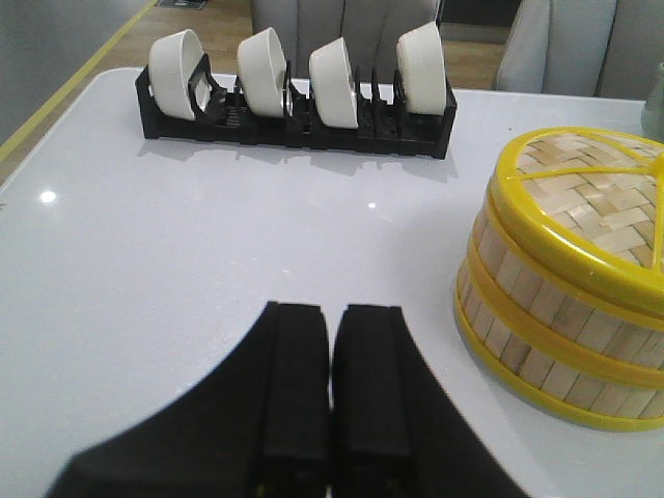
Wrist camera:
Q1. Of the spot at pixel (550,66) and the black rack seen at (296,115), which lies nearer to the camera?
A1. the black rack seen at (296,115)

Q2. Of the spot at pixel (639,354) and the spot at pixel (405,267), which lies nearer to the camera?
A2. the spot at pixel (639,354)

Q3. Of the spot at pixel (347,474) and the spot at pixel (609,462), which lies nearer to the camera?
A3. the spot at pixel (347,474)

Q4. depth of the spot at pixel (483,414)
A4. 39.4 centimetres

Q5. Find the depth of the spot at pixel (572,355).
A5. 36.1 centimetres

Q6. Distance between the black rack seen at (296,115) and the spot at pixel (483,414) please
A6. 45.0 centimetres

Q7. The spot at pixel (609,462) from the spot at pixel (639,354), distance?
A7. 9.2 centimetres

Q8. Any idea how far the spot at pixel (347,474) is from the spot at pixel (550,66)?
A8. 106.9 centimetres

